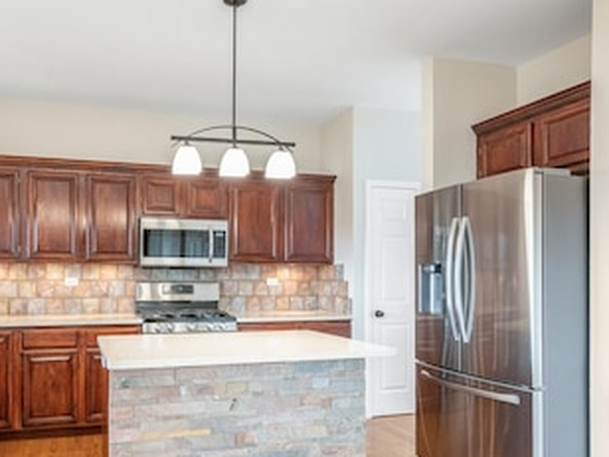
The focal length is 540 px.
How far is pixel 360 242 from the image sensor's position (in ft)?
16.1

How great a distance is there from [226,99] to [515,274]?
2.75 m

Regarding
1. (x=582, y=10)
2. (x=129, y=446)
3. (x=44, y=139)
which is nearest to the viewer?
(x=129, y=446)

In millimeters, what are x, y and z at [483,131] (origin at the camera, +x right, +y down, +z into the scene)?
(1110, -607, 3840)

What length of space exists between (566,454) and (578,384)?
14.2 inches

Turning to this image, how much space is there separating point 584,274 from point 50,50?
3428 mm

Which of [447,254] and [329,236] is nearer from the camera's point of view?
[447,254]

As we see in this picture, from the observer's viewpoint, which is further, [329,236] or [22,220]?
[329,236]

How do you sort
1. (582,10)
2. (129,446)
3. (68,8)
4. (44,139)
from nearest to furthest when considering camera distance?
1. (129,446)
2. (68,8)
3. (582,10)
4. (44,139)

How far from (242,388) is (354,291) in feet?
8.44

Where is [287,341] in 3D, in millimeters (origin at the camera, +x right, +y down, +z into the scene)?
(-105, 600, 2856)

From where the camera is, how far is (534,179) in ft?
9.88

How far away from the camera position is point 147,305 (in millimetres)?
4609

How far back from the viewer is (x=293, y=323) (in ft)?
15.3

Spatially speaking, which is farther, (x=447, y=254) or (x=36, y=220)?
(x=36, y=220)

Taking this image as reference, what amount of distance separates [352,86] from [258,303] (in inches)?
82.5

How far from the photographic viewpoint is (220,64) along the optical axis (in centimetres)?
389

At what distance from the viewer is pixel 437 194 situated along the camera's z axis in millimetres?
3567

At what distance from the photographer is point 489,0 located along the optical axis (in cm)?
327

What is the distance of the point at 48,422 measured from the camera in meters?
3.79

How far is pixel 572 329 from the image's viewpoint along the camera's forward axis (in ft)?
9.98

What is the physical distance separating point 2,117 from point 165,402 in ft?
10.8

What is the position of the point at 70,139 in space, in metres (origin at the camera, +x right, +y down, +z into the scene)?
(-2.06, -0.78, 4.55)
